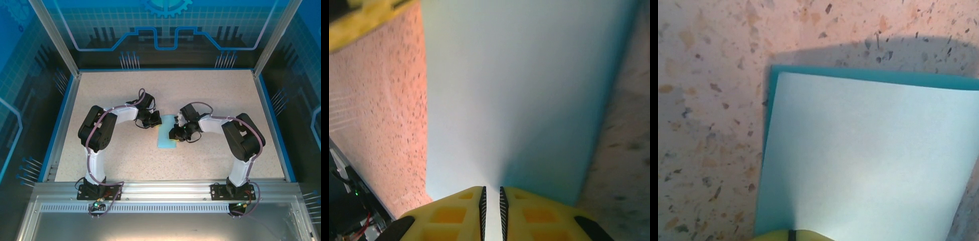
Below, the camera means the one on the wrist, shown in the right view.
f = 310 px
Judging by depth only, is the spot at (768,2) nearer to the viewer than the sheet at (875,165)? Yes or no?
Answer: yes
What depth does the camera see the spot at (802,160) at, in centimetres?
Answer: 8.2
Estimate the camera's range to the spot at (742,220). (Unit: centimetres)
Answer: 7.9
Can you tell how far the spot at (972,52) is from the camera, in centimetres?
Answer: 12.2
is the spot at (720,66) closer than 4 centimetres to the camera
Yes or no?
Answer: no
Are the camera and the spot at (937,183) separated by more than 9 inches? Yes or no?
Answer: no
